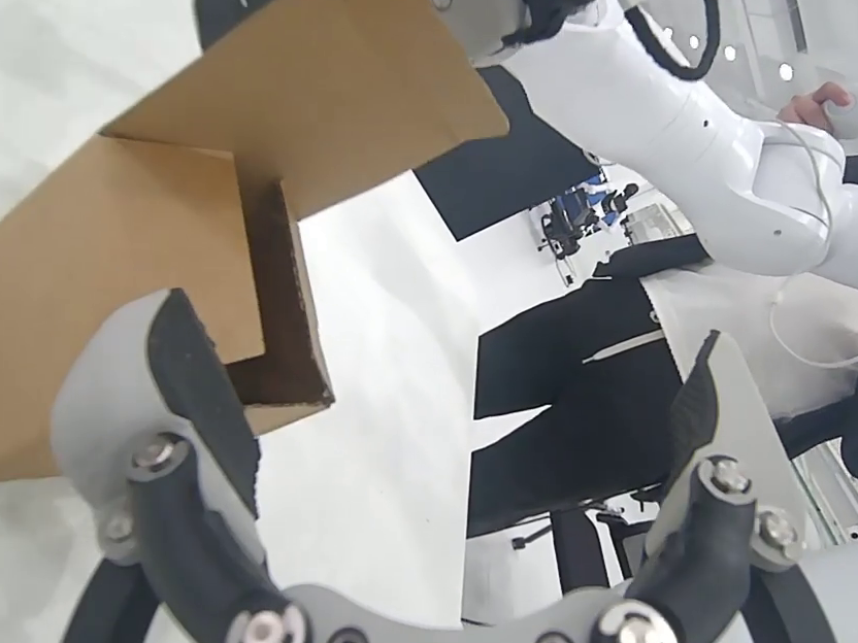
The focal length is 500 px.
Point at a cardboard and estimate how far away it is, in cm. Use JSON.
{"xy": [344, 87], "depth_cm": 13.6}
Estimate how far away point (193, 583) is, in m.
0.062
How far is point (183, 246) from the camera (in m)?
0.136
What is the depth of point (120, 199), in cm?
13.1
